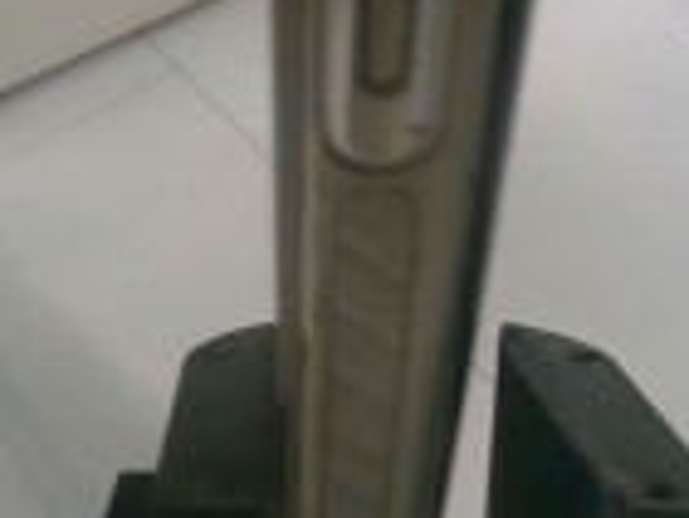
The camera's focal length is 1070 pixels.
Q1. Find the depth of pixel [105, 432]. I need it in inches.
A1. 8.9 inches.

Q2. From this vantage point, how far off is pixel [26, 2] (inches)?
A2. 10.8 inches.

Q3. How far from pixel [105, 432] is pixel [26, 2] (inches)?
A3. 4.6 inches.

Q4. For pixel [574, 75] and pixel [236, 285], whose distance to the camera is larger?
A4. Pixel [574, 75].

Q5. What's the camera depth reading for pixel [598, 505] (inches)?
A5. 3.0 inches.

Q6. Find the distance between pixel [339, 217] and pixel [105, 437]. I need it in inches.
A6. 7.0 inches.

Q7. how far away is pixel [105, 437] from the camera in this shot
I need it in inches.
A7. 8.9 inches.

